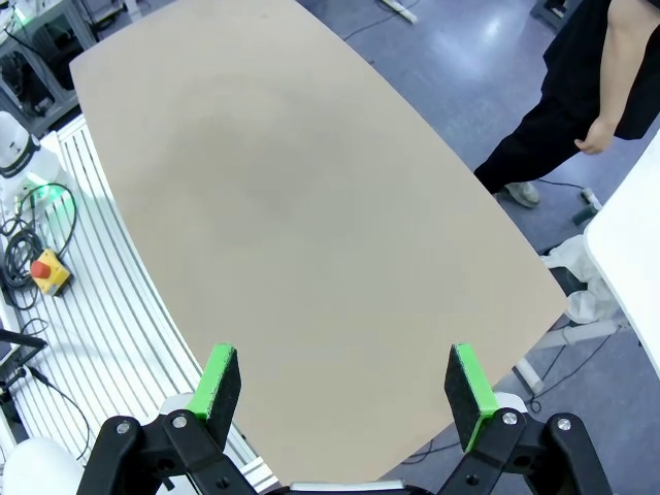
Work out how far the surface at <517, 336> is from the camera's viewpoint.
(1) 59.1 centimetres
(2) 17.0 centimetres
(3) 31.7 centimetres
1
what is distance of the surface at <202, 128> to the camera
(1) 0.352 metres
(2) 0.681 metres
2
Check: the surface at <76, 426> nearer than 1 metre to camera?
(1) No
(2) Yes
2
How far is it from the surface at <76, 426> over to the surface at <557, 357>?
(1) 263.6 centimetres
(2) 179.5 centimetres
2
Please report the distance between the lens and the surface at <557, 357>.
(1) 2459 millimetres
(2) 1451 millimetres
2
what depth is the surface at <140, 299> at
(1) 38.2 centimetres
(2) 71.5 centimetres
2
